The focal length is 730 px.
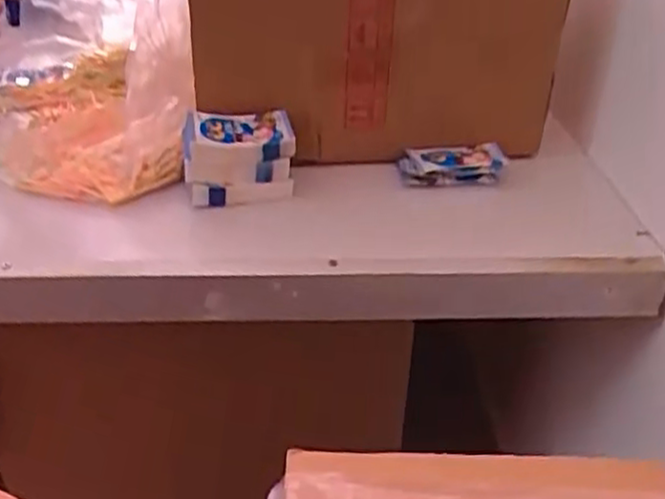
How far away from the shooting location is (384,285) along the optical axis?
647 mm

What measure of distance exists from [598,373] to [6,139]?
28.65 inches

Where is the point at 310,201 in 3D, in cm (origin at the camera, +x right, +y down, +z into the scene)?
(-2.3, -4.8, 73.1)

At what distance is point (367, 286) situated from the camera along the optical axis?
645 mm

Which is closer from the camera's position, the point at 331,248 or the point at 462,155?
the point at 331,248

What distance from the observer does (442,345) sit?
2.799ft

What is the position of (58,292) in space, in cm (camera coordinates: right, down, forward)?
(-23.8, 3.7, 62.6)

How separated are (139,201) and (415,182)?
10.80 inches

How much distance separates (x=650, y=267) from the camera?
66.4 centimetres

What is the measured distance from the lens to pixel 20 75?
94.8 centimetres

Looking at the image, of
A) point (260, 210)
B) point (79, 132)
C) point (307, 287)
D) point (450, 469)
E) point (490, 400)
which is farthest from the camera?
point (490, 400)

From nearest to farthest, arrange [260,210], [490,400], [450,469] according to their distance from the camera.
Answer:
[450,469], [260,210], [490,400]

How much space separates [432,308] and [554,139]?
306mm

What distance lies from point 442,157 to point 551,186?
0.442ft

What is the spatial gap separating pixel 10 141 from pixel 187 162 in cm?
25.3

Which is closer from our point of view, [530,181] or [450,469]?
[450,469]

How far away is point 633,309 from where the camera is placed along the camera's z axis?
681 mm

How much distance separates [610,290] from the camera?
67.0 centimetres

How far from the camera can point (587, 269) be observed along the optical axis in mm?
662

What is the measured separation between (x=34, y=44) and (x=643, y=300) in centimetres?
84.1

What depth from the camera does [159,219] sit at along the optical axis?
675 mm

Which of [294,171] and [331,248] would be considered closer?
[331,248]

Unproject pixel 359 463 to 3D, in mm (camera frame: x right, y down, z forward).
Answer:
(17, 134, 463)
